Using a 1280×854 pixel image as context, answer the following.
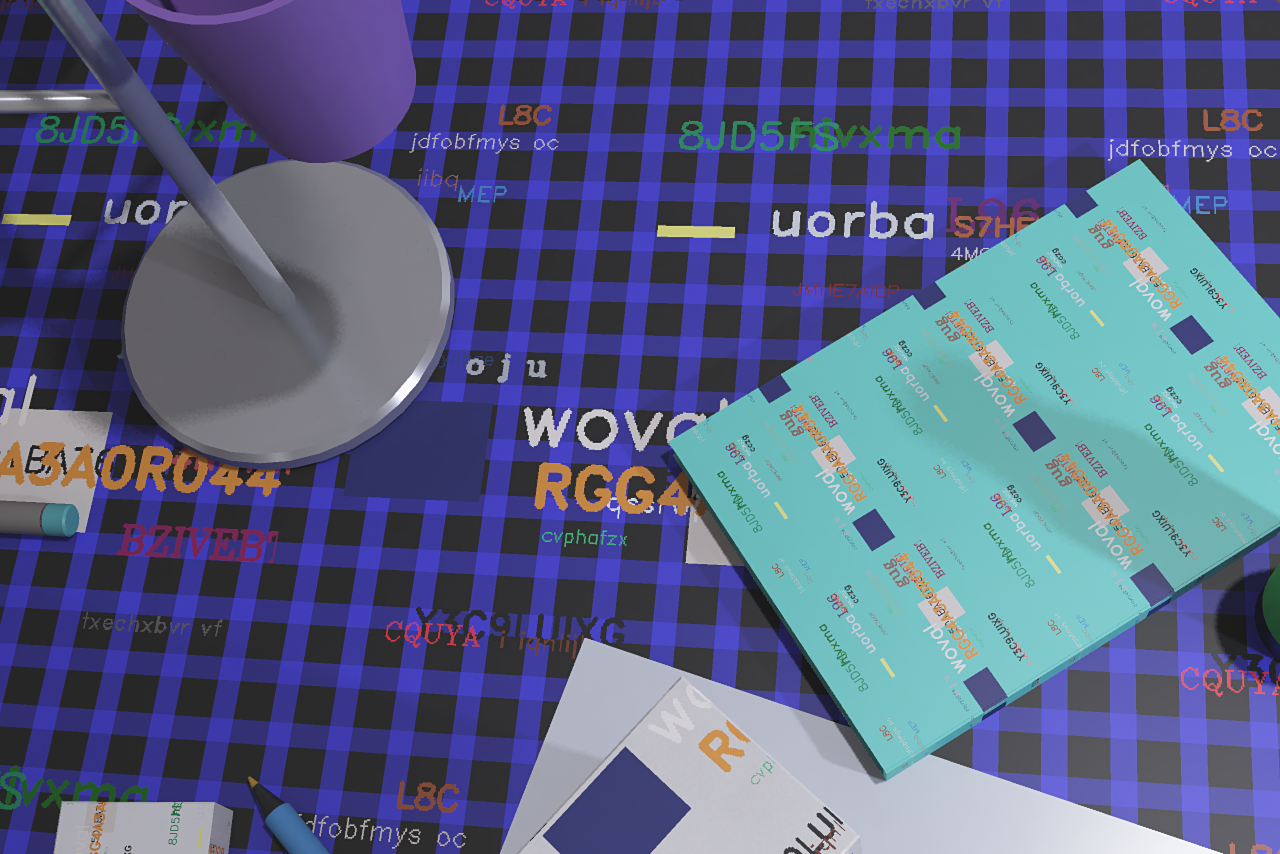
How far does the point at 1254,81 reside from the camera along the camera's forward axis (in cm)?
74.3

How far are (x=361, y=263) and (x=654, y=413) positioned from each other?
0.15 m

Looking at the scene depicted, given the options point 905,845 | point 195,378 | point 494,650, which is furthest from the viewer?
point 195,378

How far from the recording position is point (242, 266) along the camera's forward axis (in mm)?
707

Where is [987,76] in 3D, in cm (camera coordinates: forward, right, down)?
(76.3, 16.0, -16.1)

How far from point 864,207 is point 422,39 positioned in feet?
0.78

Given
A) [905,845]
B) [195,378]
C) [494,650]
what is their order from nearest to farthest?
[905,845], [494,650], [195,378]

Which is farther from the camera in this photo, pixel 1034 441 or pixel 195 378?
pixel 195 378

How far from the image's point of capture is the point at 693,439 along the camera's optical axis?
2.282 feet

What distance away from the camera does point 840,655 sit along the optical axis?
65.2 cm

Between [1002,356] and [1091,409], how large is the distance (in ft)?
0.14

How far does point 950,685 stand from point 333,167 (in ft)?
1.21

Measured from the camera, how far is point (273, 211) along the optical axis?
771 mm

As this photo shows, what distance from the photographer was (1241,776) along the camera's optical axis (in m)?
0.63

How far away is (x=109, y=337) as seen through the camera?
0.77 meters

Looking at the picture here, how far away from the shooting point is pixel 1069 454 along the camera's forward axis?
671 millimetres

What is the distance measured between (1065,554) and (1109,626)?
3.3 centimetres

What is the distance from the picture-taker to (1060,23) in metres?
0.77

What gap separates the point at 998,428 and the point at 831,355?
0.08m

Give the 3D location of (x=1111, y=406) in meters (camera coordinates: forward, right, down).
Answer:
(0.676, 0.192, -0.008)

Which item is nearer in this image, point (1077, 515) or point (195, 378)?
point (1077, 515)

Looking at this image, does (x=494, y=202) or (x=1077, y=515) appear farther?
(x=494, y=202)

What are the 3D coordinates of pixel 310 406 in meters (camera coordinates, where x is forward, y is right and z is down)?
(0.729, -0.145, -0.009)
